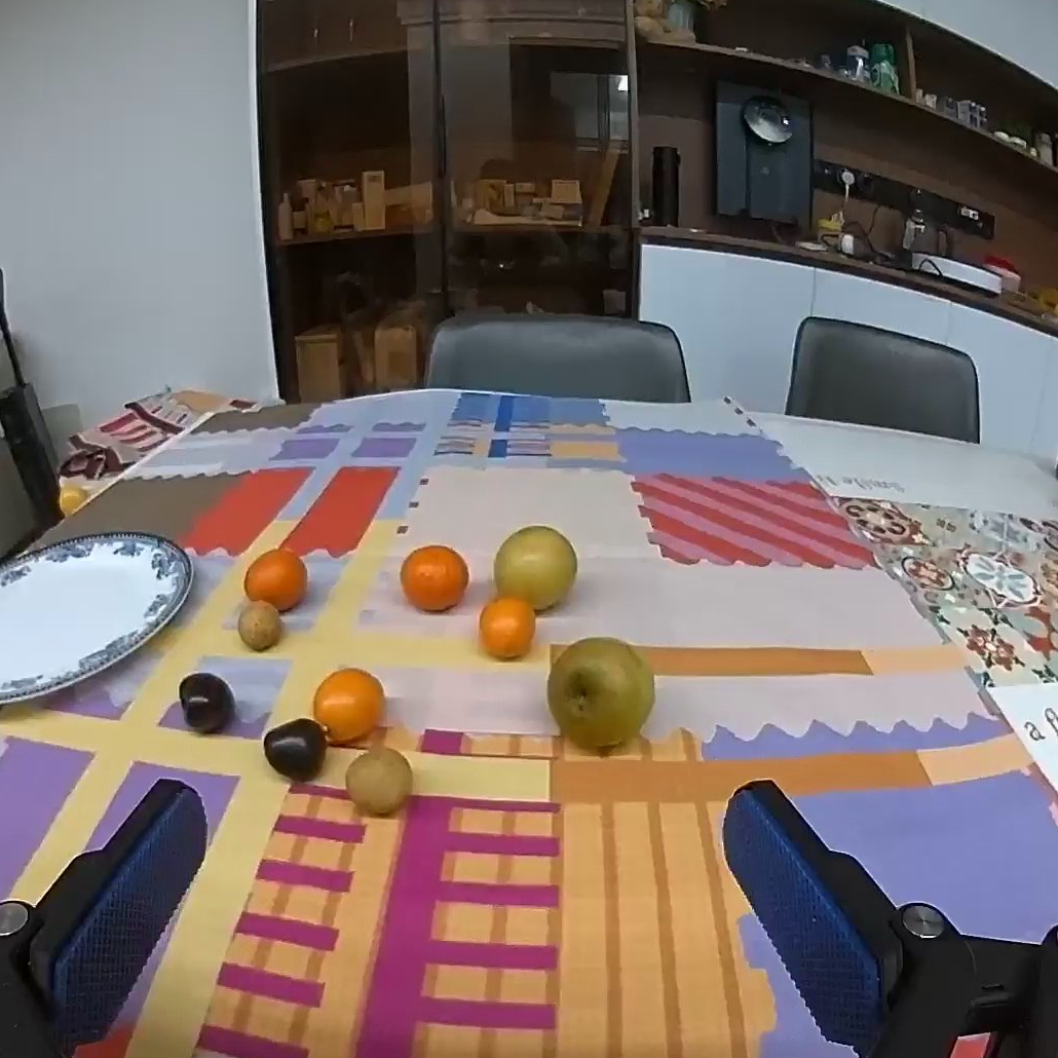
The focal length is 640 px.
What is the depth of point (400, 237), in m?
1.31
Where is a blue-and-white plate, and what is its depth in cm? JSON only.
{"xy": [58, 614], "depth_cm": 38.3}
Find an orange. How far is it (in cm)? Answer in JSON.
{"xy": [435, 572], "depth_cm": 36.8}
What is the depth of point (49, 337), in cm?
167.1
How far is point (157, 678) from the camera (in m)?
0.33
